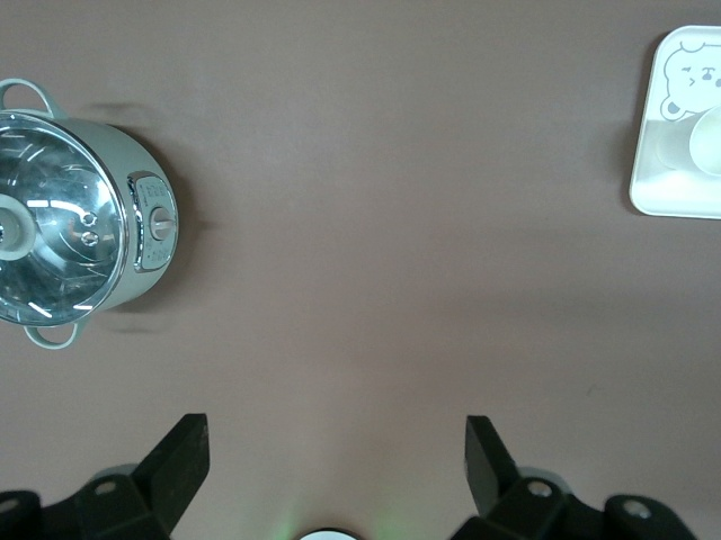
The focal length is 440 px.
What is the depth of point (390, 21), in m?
0.540
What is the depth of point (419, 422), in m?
0.652
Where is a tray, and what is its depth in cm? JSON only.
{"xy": [653, 190], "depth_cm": 55.4}
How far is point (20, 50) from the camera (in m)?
0.578
